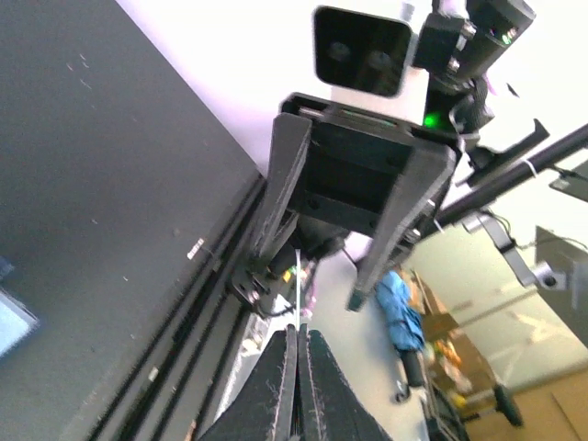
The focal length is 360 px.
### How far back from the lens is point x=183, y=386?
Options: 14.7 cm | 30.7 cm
30.7 cm

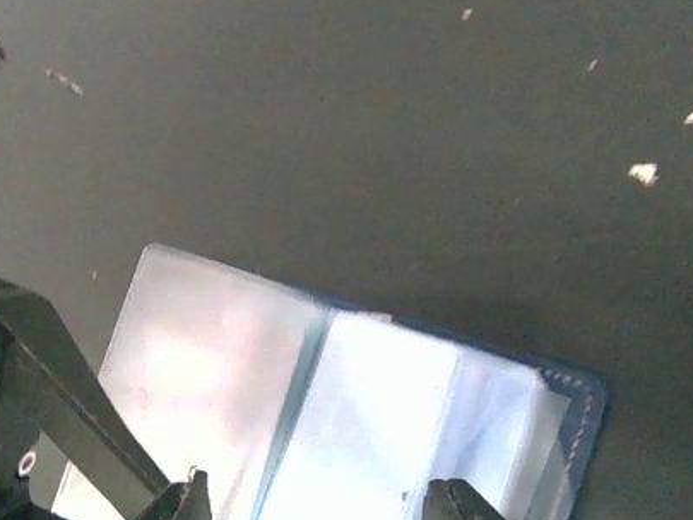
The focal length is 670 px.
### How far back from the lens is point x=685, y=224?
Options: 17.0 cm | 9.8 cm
17.0 cm

